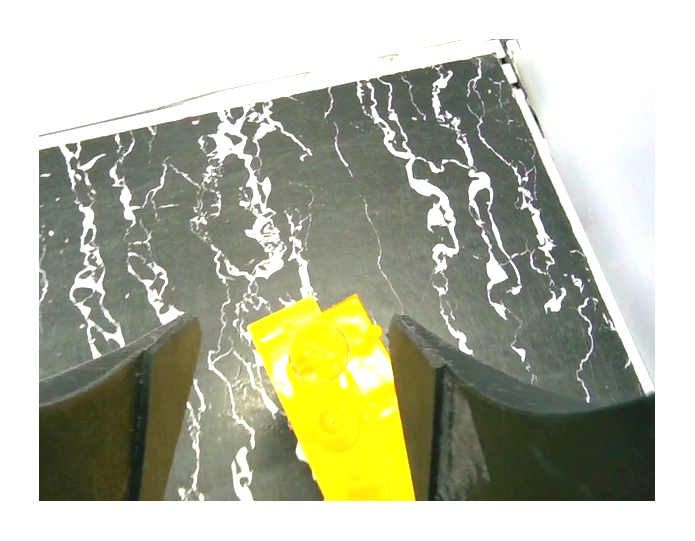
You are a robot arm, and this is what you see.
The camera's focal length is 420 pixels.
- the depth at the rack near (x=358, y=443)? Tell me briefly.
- 203 mm or so.
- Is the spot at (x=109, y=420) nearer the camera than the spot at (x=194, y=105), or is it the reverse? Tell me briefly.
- The spot at (x=109, y=420), I think.
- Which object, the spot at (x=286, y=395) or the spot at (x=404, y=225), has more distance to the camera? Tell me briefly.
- I think the spot at (x=404, y=225).
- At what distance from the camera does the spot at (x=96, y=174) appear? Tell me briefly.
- Somewhere near 332 mm.
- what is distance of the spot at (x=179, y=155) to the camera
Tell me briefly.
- I'd estimate 342 mm.
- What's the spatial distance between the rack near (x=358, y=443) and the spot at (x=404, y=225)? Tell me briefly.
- Estimated: 185 mm.
